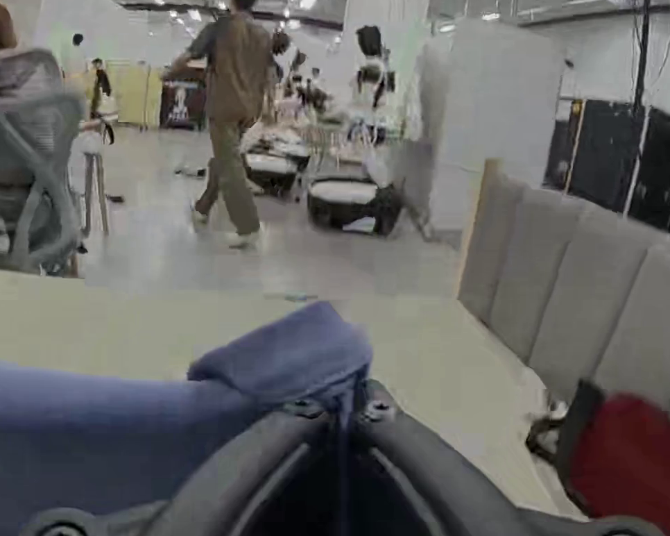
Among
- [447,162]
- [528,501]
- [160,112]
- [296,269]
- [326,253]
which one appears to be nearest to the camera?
[528,501]

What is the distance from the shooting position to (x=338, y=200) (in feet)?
9.019

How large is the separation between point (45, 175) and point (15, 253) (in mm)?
249

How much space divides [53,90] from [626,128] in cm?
416.3

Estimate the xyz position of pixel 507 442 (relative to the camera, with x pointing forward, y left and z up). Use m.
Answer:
(0.543, -0.261, -0.278)

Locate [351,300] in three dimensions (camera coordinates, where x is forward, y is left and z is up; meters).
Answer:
(0.949, -0.040, -0.080)

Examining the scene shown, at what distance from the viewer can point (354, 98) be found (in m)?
2.569

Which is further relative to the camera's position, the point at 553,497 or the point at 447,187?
the point at 447,187

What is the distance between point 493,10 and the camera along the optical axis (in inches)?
231.23

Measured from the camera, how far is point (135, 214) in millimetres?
2734

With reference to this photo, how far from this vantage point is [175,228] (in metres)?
2.587

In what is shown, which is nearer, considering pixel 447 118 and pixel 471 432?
pixel 471 432

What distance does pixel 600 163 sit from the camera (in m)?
3.251

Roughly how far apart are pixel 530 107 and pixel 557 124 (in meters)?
1.665

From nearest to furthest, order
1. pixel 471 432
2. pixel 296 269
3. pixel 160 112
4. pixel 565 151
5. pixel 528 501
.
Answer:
1. pixel 528 501
2. pixel 471 432
3. pixel 296 269
4. pixel 565 151
5. pixel 160 112

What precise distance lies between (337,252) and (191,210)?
4.253 ft

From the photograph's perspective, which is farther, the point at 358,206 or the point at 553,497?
the point at 358,206

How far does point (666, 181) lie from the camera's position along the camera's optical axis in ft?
9.513

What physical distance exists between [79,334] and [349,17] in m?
5.623

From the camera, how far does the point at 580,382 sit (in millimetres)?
479

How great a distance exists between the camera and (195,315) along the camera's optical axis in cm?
79.0

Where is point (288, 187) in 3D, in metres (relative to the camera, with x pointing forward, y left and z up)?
(3.584, 0.431, 0.735)

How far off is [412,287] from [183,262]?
1.290 metres
